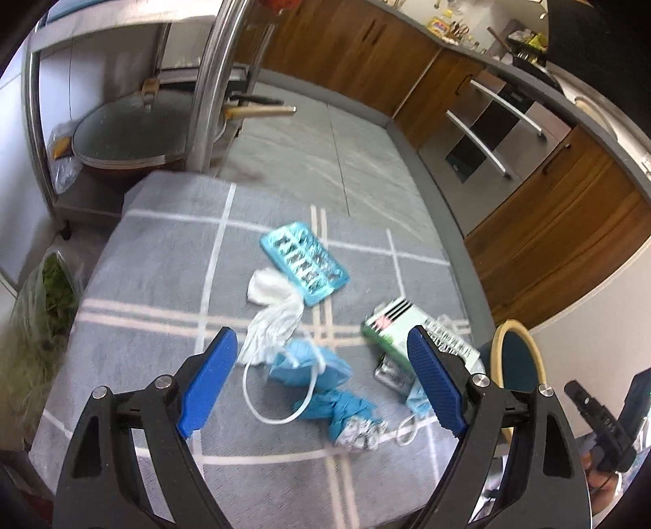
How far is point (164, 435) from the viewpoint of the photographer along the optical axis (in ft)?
0.148

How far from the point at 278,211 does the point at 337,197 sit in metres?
0.513

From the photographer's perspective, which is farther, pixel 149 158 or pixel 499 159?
pixel 499 159

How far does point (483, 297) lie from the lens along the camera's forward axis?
693mm

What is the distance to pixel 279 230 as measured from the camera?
0.961 feet

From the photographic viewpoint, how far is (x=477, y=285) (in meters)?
0.726

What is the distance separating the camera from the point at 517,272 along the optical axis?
586mm

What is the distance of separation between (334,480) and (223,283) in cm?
21.8

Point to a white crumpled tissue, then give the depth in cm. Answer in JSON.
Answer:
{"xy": [269, 289], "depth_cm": 24.0}

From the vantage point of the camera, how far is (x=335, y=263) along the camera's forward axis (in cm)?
30.1

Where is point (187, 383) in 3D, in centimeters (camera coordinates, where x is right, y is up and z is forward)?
(-4.4, -3.8, 6.7)

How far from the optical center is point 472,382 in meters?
0.065

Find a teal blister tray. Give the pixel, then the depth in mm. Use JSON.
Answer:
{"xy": [305, 263], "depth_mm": 282}

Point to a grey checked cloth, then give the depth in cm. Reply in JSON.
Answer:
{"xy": [163, 252], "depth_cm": 21.8}

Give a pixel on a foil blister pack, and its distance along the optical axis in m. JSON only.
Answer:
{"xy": [391, 372], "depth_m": 0.248}

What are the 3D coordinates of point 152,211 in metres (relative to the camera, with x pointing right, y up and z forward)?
(-0.195, 0.064, 0.235)

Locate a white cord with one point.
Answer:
(276, 421)

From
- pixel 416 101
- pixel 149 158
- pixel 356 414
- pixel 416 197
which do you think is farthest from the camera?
pixel 416 101

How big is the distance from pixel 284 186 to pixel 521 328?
71.8cm

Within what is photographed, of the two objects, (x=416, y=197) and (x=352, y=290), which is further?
(x=416, y=197)

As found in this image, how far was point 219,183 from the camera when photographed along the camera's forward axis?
0.295 meters

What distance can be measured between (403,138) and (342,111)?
1.370ft
